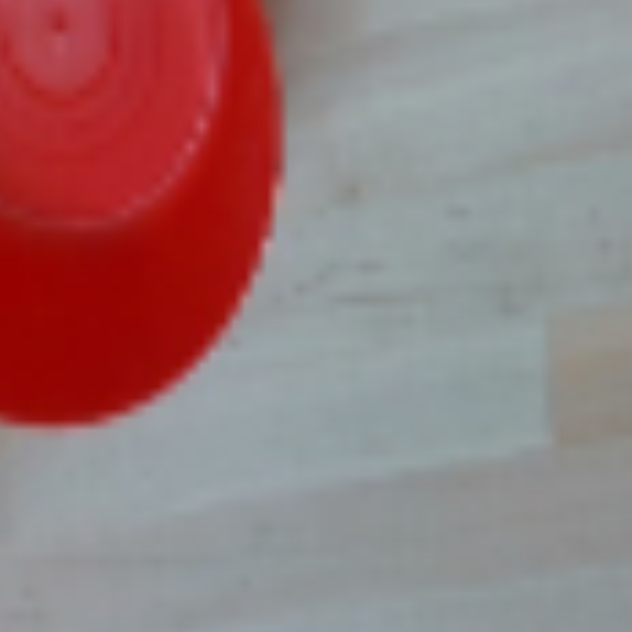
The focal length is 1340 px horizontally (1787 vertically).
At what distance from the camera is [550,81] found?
0.36 m

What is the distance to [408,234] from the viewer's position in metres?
0.38

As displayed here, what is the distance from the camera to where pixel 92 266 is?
0.36 m

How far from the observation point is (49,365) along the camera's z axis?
352 millimetres

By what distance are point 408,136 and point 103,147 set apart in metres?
0.08

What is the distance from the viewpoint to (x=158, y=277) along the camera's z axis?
358 mm

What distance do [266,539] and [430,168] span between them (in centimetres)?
10.7

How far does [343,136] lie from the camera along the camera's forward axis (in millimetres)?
364

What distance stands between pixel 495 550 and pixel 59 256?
0.503 ft

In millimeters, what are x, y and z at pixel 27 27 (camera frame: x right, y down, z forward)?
(-76, -57, 347)

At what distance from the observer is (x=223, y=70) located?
35.3cm

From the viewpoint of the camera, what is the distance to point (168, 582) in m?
0.43

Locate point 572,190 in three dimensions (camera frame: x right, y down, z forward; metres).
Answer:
(0.070, -0.026, 0.373)

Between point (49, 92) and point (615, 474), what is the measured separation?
18.9 cm
